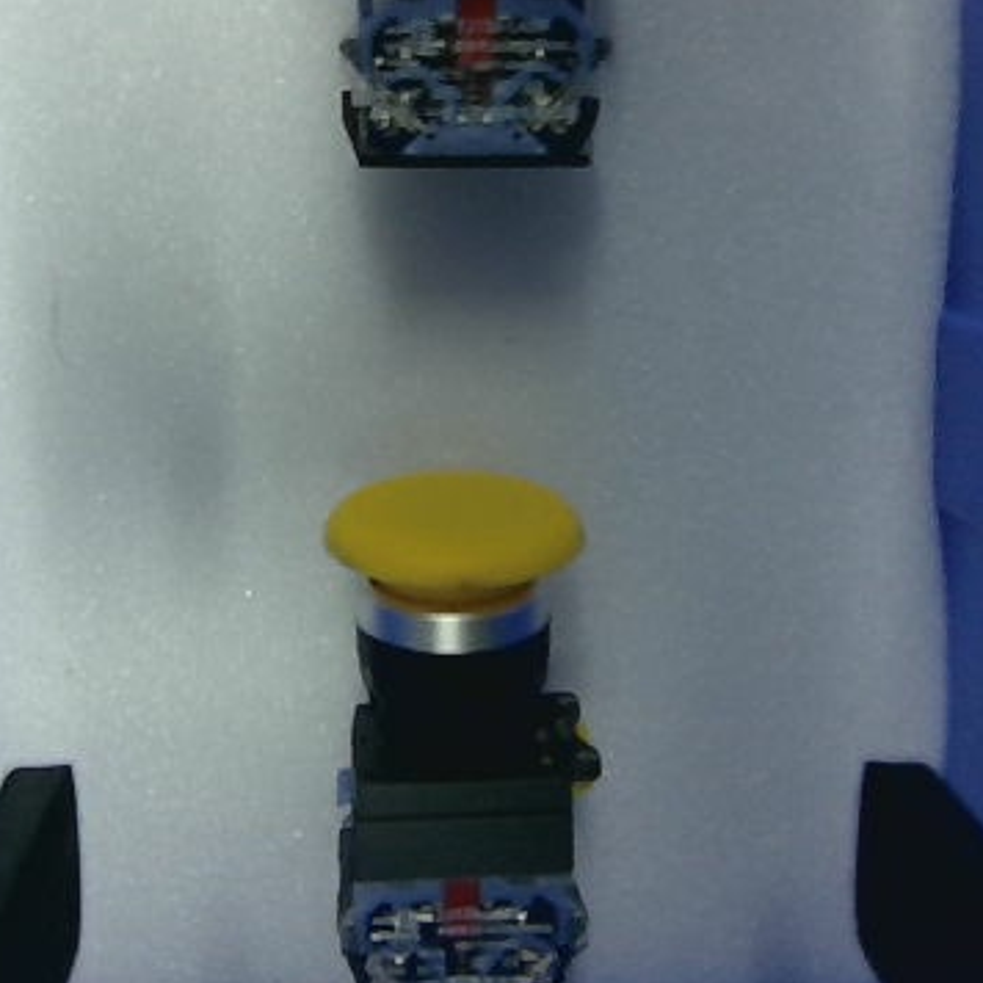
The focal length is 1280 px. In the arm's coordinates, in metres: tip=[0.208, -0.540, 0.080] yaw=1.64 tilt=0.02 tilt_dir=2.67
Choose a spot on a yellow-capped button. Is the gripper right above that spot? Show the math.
Yellow-capped button: pixel (456, 539)
Spot straight below the gripper: (464, 706)
Gap right in the image: about 0.000 m
Gap up in the image: about 0.024 m
Image right, in the arm's axes = (cos(yaw), sin(yaw)) = (cos(1.64), sin(1.64)) = (-0.069, 0.998)
Image up, in the arm's axes = (-sin(yaw), cos(yaw)) = (-0.998, -0.069)
Move = gap right * image right + gap up * image up = 0.000 * (-0.069, 0.998) + 0.024 * (-0.998, -0.069) = (-0.024, -0.002) m
Goal = tip + move = (0.208, -0.540) + (-0.024, -0.002) = (0.184, -0.542) m
Distance to move = sqrt((-0.024)^2 + (-0.002)^2) = 0.024 m
Lined up (within 0.02 m)? 0.024 >= 0.02, so no
